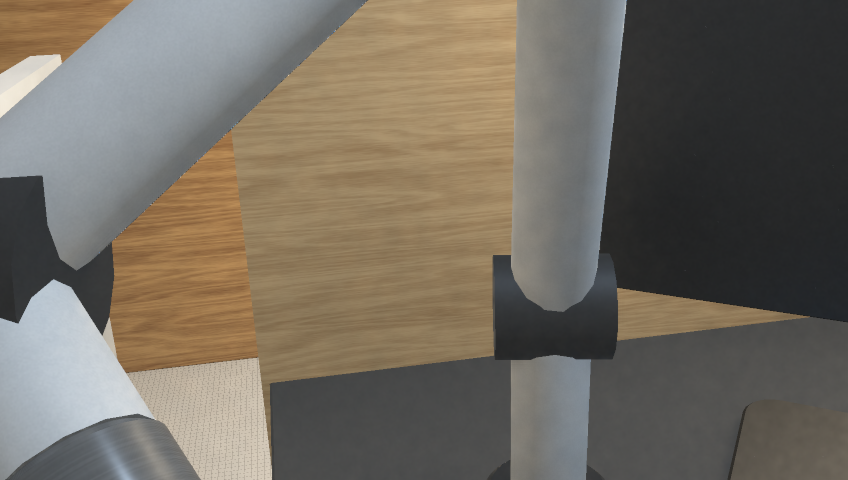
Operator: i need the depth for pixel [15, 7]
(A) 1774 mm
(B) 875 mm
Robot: A
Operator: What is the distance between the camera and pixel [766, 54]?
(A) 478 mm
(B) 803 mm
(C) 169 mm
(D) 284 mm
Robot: A
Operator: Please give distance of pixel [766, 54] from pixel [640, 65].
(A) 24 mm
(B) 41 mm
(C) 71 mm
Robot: C
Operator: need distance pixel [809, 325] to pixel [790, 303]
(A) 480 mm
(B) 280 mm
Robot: B
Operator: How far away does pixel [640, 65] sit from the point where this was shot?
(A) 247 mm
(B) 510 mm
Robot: B
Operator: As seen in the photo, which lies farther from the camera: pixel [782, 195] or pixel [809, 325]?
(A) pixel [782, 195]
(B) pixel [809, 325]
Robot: B
